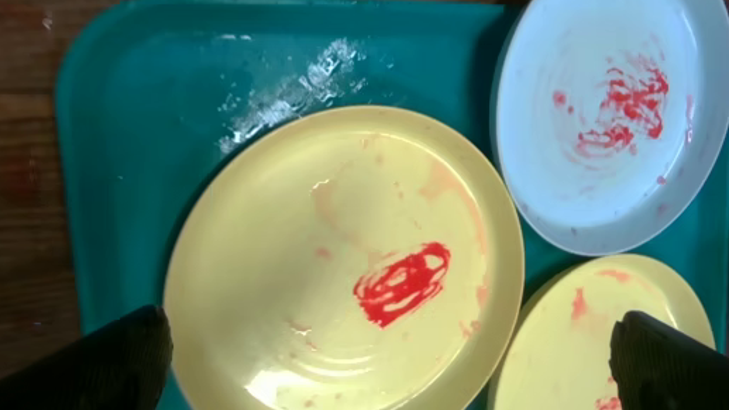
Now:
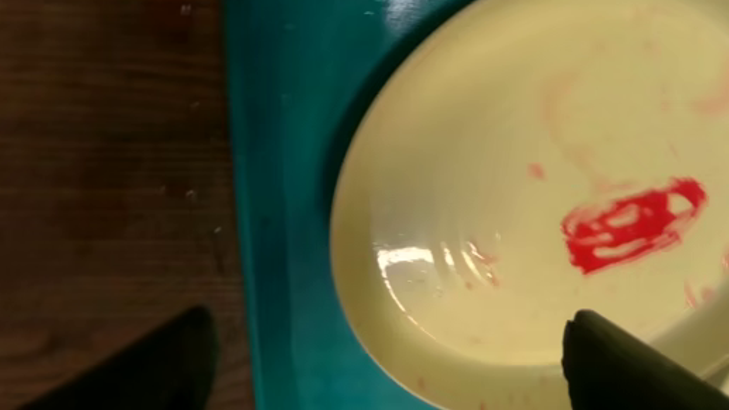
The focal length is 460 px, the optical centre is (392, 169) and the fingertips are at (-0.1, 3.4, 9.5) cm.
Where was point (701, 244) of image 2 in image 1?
[458, 288]
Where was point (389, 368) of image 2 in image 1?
out of view
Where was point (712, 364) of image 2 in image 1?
[486, 376]
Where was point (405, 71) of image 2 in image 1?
[208, 193]
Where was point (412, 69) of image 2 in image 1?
[215, 196]
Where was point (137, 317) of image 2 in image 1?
out of view
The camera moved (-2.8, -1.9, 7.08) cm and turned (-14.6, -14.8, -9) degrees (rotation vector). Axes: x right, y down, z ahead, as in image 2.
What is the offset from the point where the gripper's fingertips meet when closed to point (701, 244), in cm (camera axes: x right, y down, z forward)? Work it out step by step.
Same point in image 1: (458, 288)
Lens distortion: small
Corrected for the turn = (458, 288) rotated by (14.6, 14.8, 9) degrees = (571, 191)
Disparity in x = 571 - 701 = -130 px
Pixels from centre = 571 - 392 = 179 px
Depth = (focal length · move right - pixels from centre · move ahead) / disparity = (460 · (-2.8) - 179 · 7.08) / (-130) = (-1288 - 1267.32) / (-130) = -2555.32 / (-130) = 19.7 cm
Right of the camera ≈ 13.4 cm
Down from the camera ≈ 3.3 cm
From the fingertips = (right, down, depth) - fingertips = (13.4, 3.3, 19.7) - (-0.1, 3.4, 9.5) = (13.5, -0.1, 10.2) cm
Between the fingers? no
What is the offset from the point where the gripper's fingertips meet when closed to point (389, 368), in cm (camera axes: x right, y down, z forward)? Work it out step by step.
Same point in image 1: out of view, so can't triangulate
Depth by eye ≈ 17.7 cm
Right of the camera = (x - centre x) · depth / focal length = (389 - 392) · 17.7 / 460 = -0.1 cm
Down from the camera = (y - centre y) · depth / focal length = (368 - 169) · 17.7 / 460 = 7.7 cm
From the fingertips = (right, down, depth) - fingertips = (-0.1, 7.7, 17.7) - (-0.1, 3.4, 9.5) = (0.0, 4.3, 8.2) cm
Between the fingers? no
